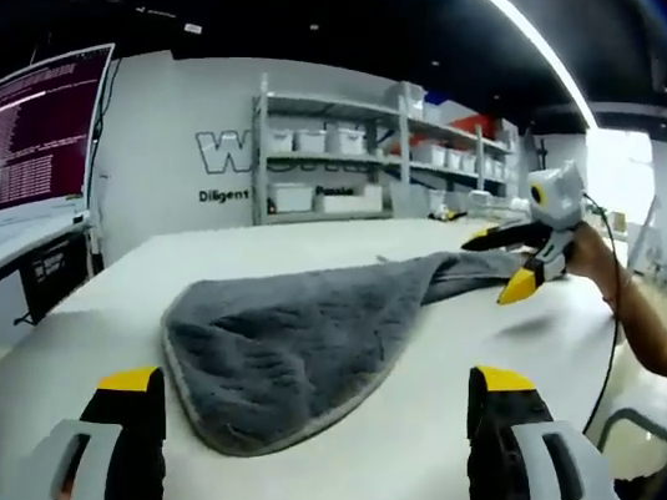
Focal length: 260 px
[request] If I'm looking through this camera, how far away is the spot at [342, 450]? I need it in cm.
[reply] 11.4
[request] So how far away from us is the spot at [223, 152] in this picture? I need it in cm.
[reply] 247.0
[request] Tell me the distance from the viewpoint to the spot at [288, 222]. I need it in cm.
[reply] 265.7
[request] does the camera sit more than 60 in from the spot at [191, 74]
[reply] Yes
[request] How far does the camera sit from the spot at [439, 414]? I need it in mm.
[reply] 137
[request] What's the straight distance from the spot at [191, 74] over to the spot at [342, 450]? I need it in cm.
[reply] 319.2
